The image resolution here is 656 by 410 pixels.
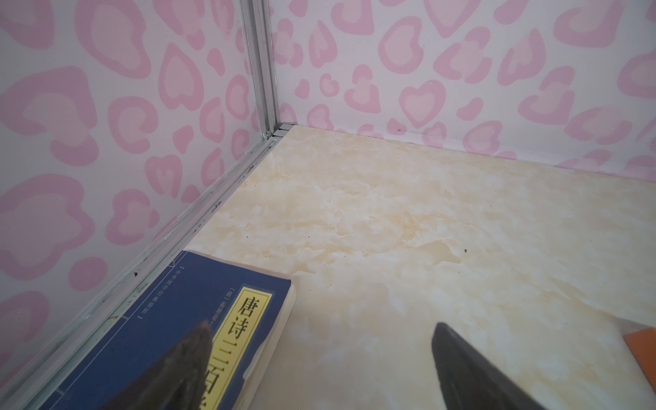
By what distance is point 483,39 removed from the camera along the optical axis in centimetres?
32.8

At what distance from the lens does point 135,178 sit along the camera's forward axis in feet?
0.893

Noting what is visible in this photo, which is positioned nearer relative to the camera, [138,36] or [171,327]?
[171,327]

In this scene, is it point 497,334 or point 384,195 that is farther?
point 384,195

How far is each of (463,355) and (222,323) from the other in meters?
0.165

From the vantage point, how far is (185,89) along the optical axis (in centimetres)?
31.2

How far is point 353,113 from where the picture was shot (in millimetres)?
449

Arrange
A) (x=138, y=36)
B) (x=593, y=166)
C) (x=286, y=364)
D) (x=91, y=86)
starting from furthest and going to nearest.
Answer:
(x=593, y=166) → (x=138, y=36) → (x=91, y=86) → (x=286, y=364)

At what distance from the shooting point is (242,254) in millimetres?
244

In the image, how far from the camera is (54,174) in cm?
20.6

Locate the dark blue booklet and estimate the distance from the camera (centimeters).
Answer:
[178, 319], 18.2 centimeters

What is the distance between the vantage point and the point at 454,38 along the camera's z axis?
337 millimetres

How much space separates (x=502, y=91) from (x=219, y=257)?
1.501 feet

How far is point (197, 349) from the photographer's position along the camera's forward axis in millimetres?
84

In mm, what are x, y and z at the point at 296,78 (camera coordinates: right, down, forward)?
(-47, -227, 445)

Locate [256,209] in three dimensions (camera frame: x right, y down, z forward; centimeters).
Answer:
(-8.1, 0.6, 29.2)

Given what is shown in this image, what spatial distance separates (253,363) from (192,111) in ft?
1.030

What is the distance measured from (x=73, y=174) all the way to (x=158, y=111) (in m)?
0.109
